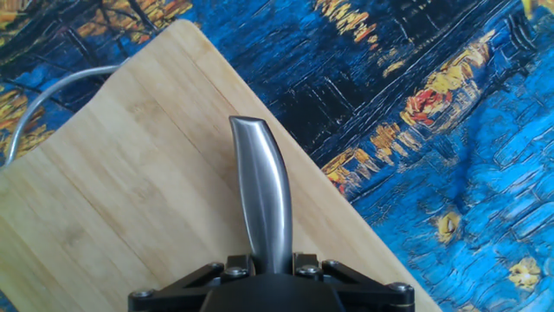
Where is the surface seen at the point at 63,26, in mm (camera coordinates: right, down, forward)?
(-164, -95, 298)

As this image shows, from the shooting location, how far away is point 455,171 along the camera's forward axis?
0.963ft

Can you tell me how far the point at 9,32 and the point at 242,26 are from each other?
17.8 centimetres

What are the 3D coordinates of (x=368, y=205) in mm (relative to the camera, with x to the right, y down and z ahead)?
(67, 41, 297)

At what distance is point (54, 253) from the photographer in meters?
0.286

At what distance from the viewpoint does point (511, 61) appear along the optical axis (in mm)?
293

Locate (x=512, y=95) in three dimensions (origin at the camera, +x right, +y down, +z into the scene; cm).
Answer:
(17.4, -4.2, 29.4)

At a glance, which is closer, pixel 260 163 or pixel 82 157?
pixel 260 163

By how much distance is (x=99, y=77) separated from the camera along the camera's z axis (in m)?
0.298

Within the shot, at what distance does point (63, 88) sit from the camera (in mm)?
297

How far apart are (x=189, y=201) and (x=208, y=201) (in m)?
0.014

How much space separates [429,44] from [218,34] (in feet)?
0.522

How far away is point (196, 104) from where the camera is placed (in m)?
0.284

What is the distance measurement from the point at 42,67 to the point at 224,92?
0.142 metres

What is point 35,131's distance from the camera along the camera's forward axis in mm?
299

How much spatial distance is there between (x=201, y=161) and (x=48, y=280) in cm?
14.1

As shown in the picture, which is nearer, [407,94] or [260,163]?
[260,163]

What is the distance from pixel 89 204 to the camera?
0.286 meters

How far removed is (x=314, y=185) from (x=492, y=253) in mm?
145

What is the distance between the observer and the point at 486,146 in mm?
294

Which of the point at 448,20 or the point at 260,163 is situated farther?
the point at 448,20
